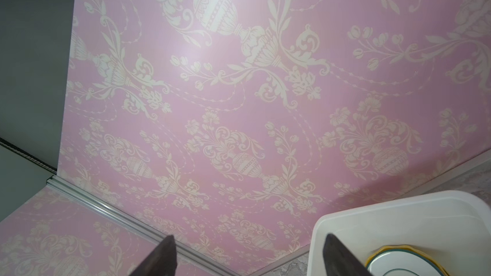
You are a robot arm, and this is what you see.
How far apart are the jaw tips and the plastic bin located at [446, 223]? (in cm) A rough figure will do. Number only.

45

